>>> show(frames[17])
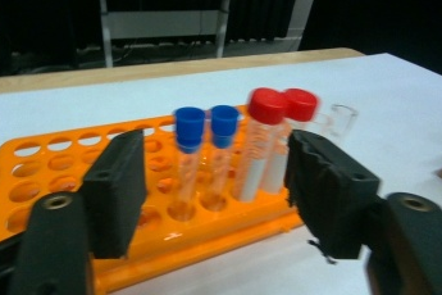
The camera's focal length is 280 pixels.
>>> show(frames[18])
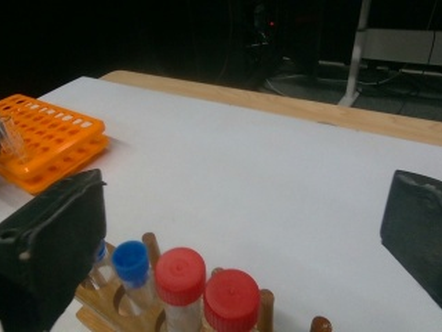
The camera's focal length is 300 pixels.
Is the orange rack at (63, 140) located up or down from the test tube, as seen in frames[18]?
up
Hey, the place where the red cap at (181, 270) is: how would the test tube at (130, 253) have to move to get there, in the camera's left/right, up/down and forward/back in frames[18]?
26 mm right, 0 mm down and 21 mm back
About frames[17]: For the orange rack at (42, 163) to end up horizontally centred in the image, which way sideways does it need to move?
right
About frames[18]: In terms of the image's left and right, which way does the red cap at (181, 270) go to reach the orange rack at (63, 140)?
left
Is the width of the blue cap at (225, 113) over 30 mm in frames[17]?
no
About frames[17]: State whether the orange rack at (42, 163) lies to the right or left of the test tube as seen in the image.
left
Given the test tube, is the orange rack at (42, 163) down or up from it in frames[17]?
down
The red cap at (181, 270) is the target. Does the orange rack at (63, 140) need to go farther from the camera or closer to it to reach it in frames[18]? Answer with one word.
closer
